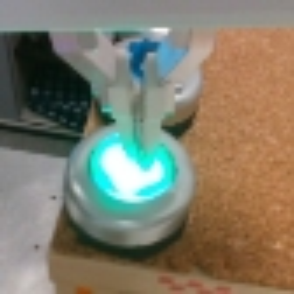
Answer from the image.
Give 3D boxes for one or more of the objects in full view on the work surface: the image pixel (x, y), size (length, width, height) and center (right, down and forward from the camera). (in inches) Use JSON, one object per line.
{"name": "silver round push light", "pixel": [117, 201], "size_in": [2.6, 2.3, 1.6], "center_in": [-0.4, 0.9, 7.8]}

